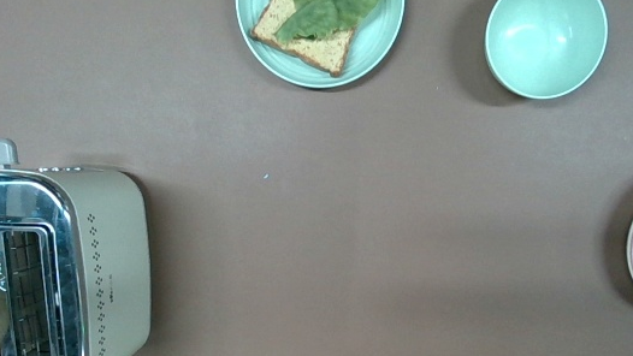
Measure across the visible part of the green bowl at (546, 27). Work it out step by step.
Actual size ≈ 13.5 cm
Opposite edges: (485, 34), (607, 34)
Size in pixels = 607 - 485 = 122 px
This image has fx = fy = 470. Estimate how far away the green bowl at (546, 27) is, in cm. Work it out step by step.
Depth = focal length · actual size / size in pixels = 470 · 13.5 / 122 = 52.0 cm
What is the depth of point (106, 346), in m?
0.51
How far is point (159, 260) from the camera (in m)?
0.62
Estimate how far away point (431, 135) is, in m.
0.59
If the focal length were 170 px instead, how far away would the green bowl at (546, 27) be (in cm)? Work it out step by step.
Depth = focal length · actual size / size in pixels = 170 · 13.5 / 122 = 18.8 cm
